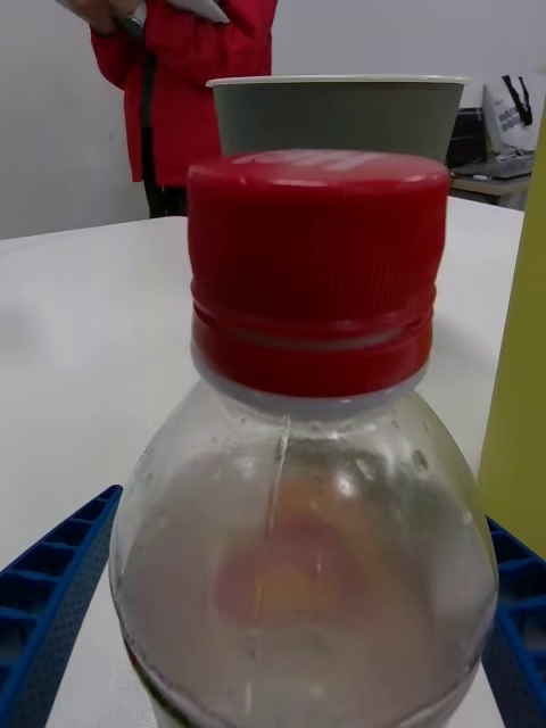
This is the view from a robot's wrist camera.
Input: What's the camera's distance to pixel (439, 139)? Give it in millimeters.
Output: Approximately 324 mm.
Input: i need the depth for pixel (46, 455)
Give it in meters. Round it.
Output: It's 0.30 m away.
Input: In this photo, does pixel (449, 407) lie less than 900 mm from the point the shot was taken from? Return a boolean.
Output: True
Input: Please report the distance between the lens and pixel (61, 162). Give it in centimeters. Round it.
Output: Looks like 150 cm.
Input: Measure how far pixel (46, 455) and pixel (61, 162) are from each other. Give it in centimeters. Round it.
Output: They're about 152 cm apart.
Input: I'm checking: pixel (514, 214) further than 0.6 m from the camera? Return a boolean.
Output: True
